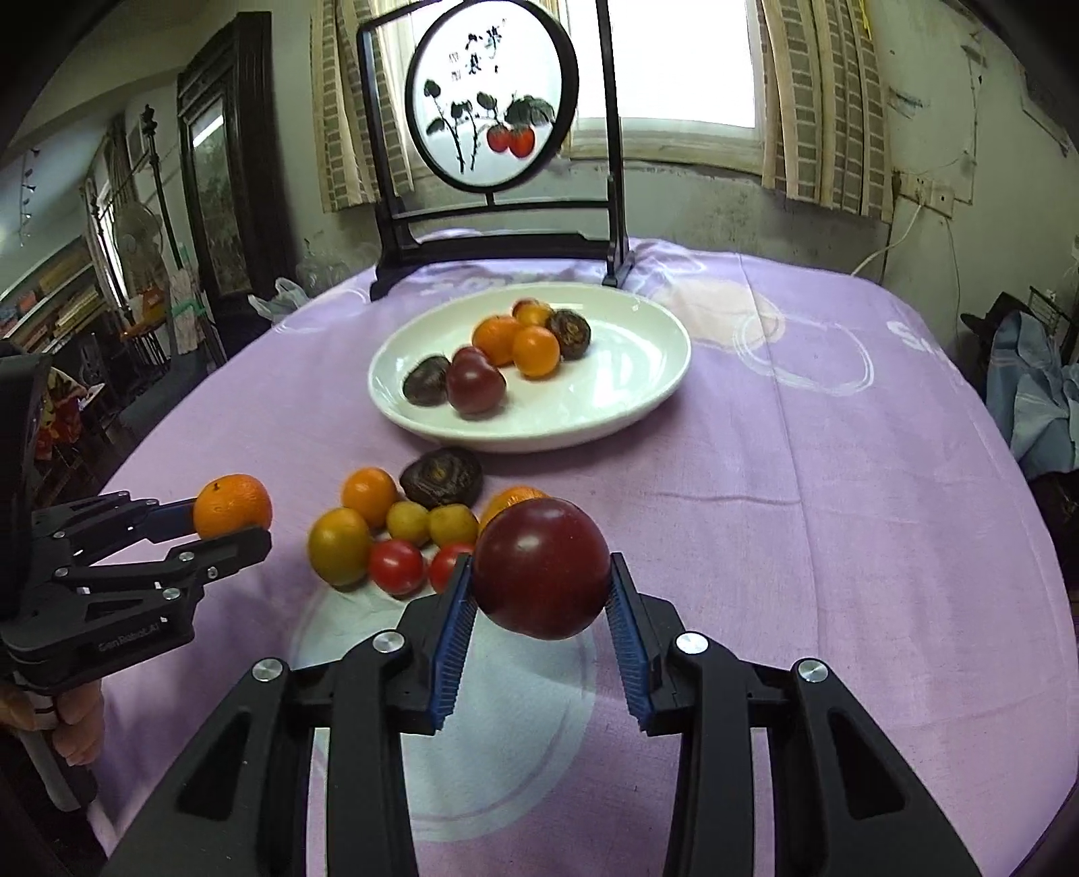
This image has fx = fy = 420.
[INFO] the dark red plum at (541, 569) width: 1.4 inches
